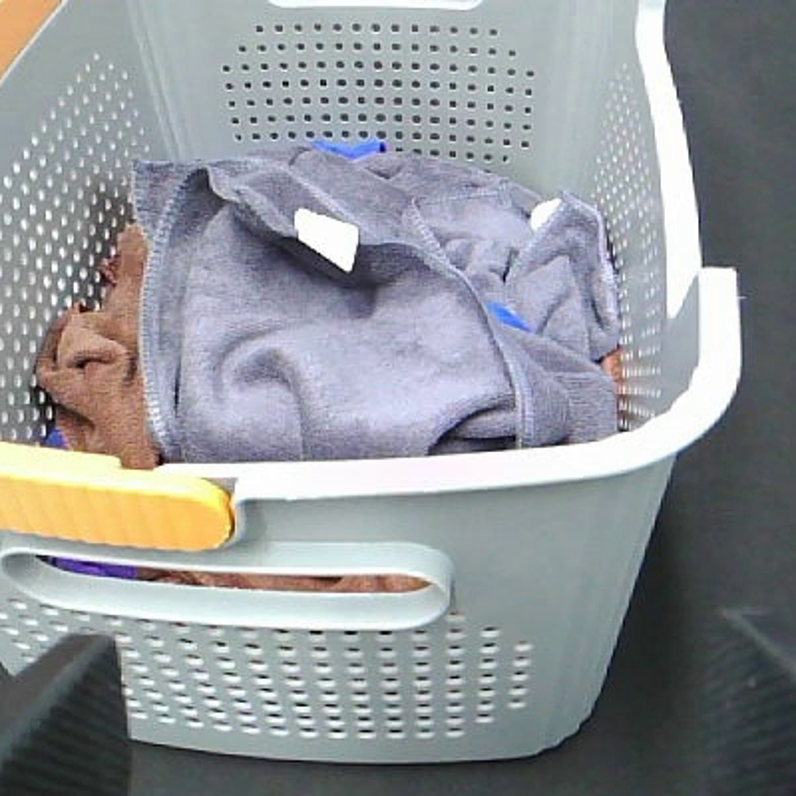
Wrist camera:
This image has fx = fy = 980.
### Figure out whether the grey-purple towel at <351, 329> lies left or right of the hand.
Left.

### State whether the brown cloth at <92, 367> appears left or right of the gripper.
Left.

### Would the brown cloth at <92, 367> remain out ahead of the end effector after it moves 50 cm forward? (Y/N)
N.

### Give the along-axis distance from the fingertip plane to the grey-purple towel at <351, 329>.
Roughly 31.4 cm.

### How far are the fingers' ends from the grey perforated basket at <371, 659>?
Roughly 18.1 cm.

